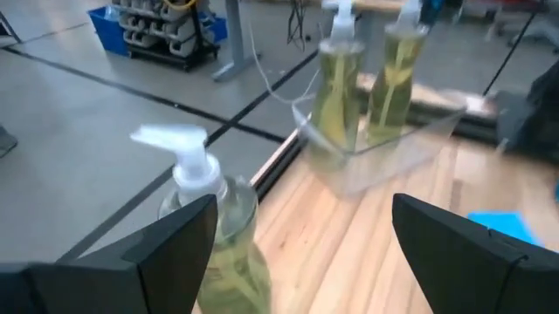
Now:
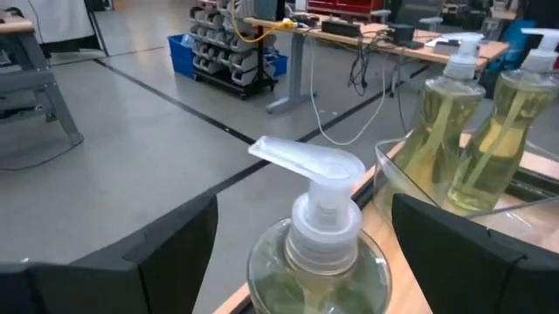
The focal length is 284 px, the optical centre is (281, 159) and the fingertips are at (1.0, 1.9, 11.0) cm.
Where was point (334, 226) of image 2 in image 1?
[202, 175]
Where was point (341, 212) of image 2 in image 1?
[203, 166]
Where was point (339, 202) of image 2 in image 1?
[200, 160]
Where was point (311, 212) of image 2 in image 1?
[185, 172]
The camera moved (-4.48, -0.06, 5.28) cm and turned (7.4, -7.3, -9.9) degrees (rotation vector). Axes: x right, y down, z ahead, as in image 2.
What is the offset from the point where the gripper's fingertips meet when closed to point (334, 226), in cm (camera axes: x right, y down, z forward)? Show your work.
Same point in image 1: (202, 175)
Lens distortion: small
With the camera's turn undone = (202, 175) rotated by (-7.4, 7.3, 9.9) degrees = (234, 201)
Shift in x = 234 − 334 = -100 px
Pixels from centre = 234 − 281 = -47 px
Depth = (focal length × move right − pixels from centre × move ahead) / shift = (284 × (-4.48) − (-47) × 5.28) / (-100) = (-1272.32 − (-248.16)) / (-100) = -1024.16 / (-100) = 10.2 cm
Right of the camera = (x − centre x) × depth / focal length = (334 − 281) × 10.2 / 284 = 1.9 cm
Down from the camera = (y − centre y) × depth / focal length = (226 − 159) × 10.2 / 284 = 2.4 cm
Offset = (right, down, depth) − fingertips = (1.9, 2.4, 10.2) − (1.0, 1.9, 11.0) = (0.9, 0.5, -0.8) cm
Between the fingers? yes
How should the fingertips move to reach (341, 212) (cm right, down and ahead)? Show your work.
Same point in image 1: (203, 166)
Lens distortion: small
With the camera's turn undone = (203, 166) rotated by (-7.4, 7.3, 9.9) degrees = (237, 192)
Shift in x = 237 − 341 = -104 px
Pixels from centre = 237 − 281 = -44 px
Depth = (focal length × move right − pixels from centre × move ahead) / shift = (284 × (-4.48) − (-44) × 5.28) / (-104) = (-1272.32 − (-232.32)) / (-104) = -1040 / (-104) = 10.0 cm
Right of the camera = (x − centre x) × depth / focal length = (341 − 281) × 10.0 / 284 = 2.1 cm
Down from the camera = (y − centre y) × depth / focal length = (212 − 159) × 10.0 / 284 = 1.9 cm
Offset = (right, down, depth) − fingertips = (2.1, 1.9, 10.0) − (1.0, 1.9, 11.0) = (1.1, 0.0, -1.0) cm
Between the fingers? yes
